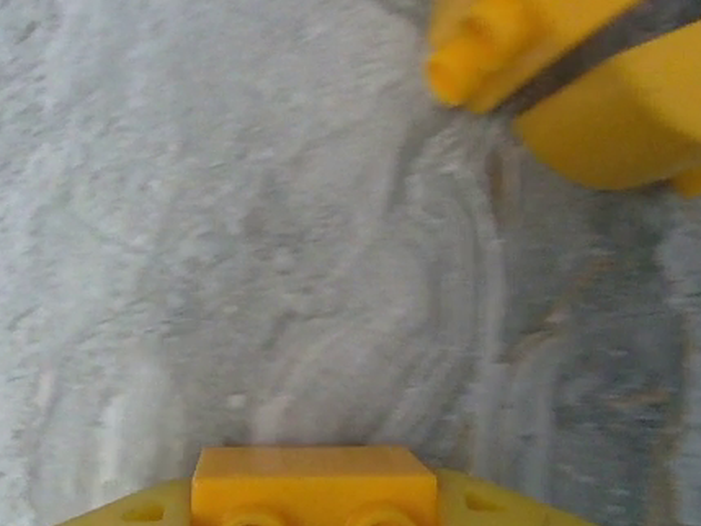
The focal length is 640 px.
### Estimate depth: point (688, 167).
97 millimeters.

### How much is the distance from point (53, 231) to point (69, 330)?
16 millimeters.

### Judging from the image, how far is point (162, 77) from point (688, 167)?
82 millimeters.

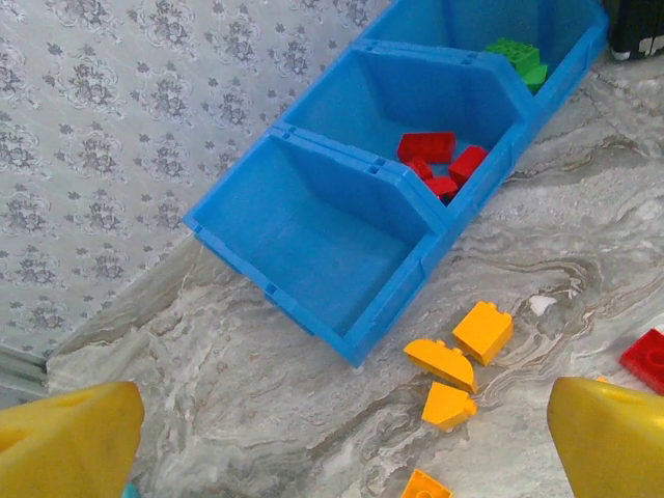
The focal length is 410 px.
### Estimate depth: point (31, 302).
570 millimeters.

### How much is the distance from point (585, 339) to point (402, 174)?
206 millimeters.

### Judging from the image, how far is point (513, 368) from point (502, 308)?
56 millimeters.

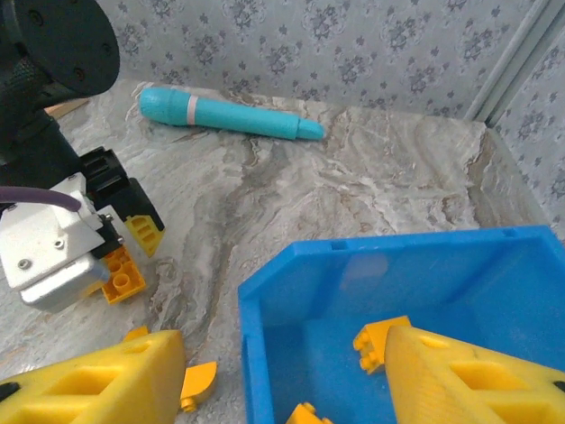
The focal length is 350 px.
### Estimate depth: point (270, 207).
397 millimeters.

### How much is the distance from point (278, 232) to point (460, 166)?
283 millimeters.

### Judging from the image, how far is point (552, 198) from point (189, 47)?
555 millimeters.

